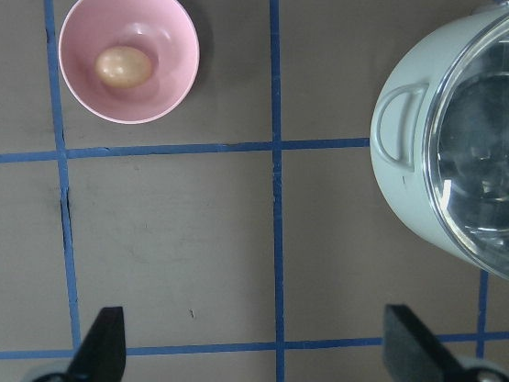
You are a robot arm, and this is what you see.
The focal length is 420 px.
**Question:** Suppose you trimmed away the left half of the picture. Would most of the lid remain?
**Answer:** yes

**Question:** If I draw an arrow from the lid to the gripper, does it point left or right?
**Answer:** left

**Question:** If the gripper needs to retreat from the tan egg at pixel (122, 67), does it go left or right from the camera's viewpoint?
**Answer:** right

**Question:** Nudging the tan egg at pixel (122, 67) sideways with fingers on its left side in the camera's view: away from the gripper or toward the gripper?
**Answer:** toward the gripper

